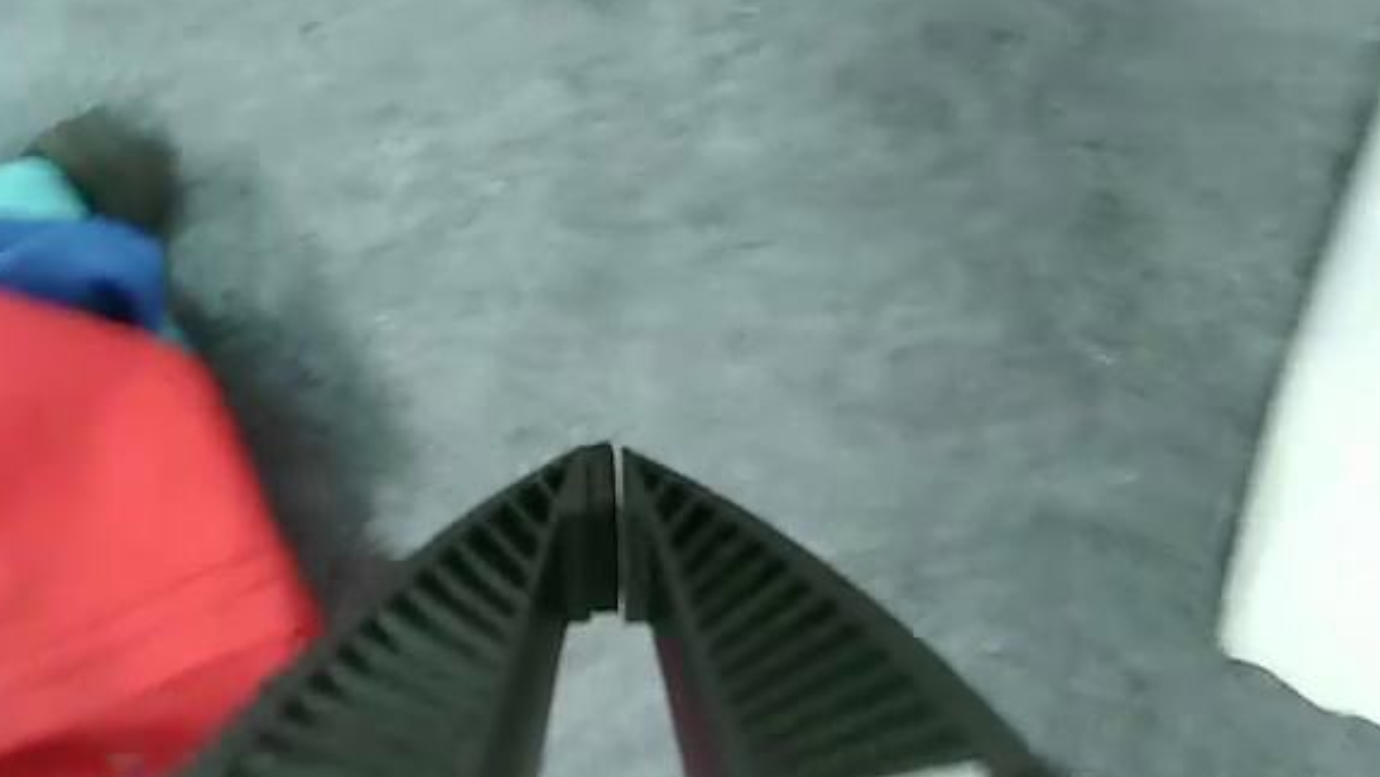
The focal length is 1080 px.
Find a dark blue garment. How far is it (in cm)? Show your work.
Pixel: (87, 265)
Edges: (33, 296), (53, 219)
Span in pixels = sqrt((53 - 33)^2 + (296 - 219)^2) = 80 px
Physical span: about 1.7 cm
Depth = focal length * physical span / span in pixels = 1080 * 1.7 / 80 = 22.9 cm
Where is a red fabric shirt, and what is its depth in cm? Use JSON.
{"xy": [109, 590], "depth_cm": 21.3}
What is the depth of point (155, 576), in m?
0.22
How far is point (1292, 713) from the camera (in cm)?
26.9
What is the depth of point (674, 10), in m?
0.28
